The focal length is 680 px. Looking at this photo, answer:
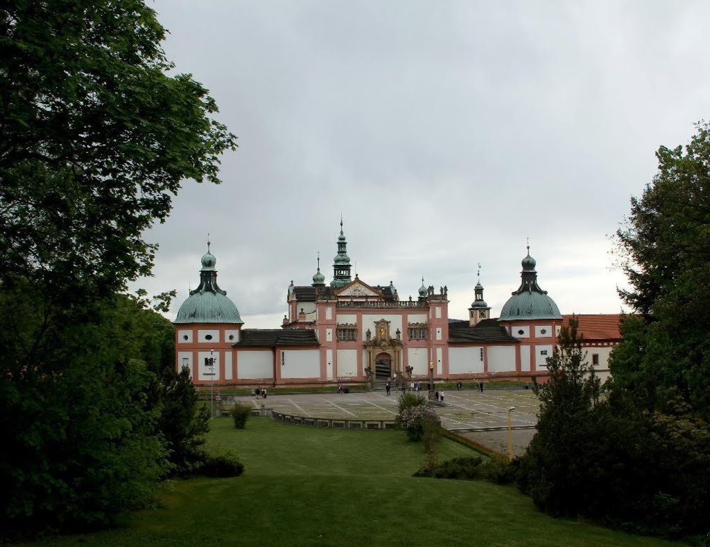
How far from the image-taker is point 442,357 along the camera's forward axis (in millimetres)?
68250

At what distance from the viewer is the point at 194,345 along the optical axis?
6256cm

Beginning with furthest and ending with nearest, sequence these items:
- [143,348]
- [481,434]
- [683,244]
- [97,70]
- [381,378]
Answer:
1. [381,378]
2. [481,434]
3. [683,244]
4. [143,348]
5. [97,70]

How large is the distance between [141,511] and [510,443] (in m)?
13.2

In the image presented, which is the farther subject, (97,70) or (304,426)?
(304,426)

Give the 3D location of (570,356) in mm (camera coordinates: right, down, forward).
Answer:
(4938, 1902, 15656)

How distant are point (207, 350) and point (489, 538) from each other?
172 ft

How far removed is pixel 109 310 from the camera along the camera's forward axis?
41.8 ft

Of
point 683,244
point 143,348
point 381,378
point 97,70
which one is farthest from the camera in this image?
point 381,378

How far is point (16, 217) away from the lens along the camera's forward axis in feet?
39.3

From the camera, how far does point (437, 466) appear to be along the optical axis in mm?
21172

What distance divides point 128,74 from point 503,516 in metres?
11.4

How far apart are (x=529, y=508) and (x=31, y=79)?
13295 mm

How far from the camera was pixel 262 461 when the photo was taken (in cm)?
2467

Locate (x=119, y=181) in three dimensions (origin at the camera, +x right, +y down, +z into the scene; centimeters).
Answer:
(-407, -158, 1184)

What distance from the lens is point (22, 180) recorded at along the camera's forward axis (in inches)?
468

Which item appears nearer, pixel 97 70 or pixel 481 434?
pixel 97 70

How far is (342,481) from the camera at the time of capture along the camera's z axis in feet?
57.0

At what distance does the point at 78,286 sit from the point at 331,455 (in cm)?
1646

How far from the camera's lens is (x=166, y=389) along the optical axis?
18.7 metres

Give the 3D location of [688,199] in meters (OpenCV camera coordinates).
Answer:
(9.31, -2.07, 19.12)

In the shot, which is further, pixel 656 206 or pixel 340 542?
pixel 656 206

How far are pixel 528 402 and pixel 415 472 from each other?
2988 centimetres
